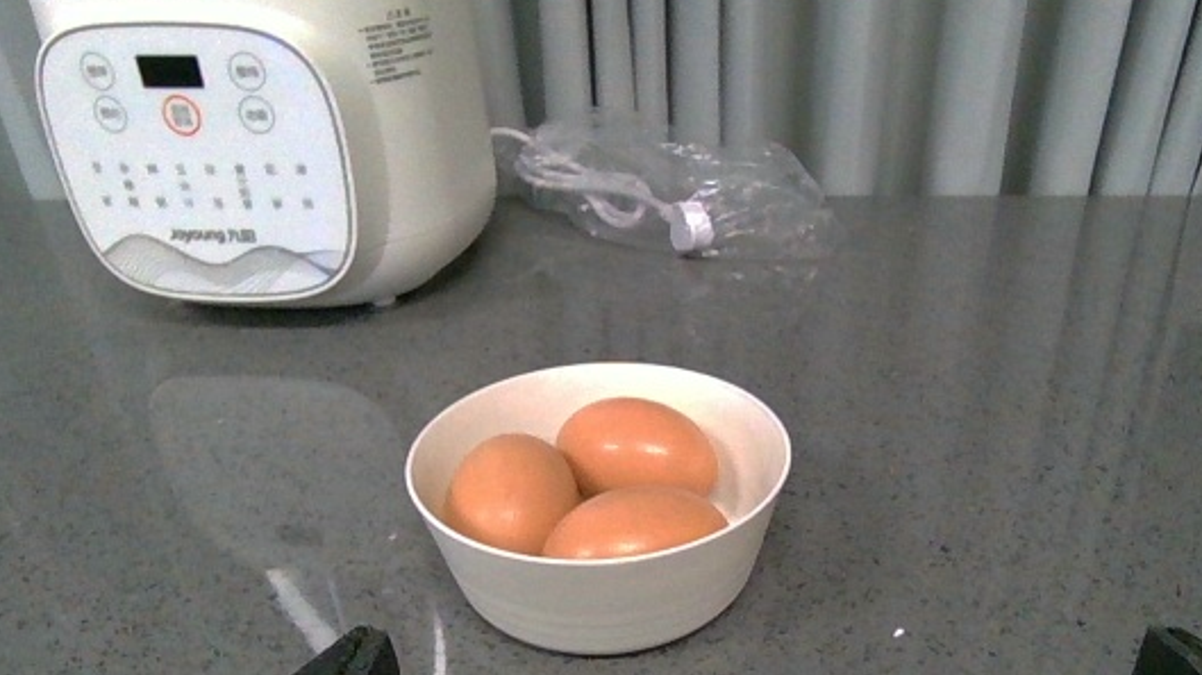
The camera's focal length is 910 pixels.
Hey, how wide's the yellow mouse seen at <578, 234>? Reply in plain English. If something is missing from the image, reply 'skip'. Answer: skip
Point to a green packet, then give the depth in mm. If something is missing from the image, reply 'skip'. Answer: skip
Where in the image can you see a white cooker? If something is missing from the image, reply 'skip'. Answer: <253, 98>
The bowl seen at <598, 503> width? Reply in plain English. If something is missing from the image, reply 'skip'. Answer: The physical width of the bowl seen at <598, 503> comes out to 105 mm.
